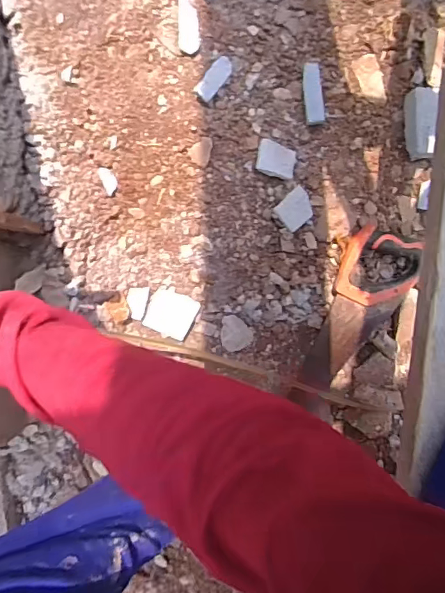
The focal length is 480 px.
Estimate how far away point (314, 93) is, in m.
0.723
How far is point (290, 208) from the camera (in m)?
0.752
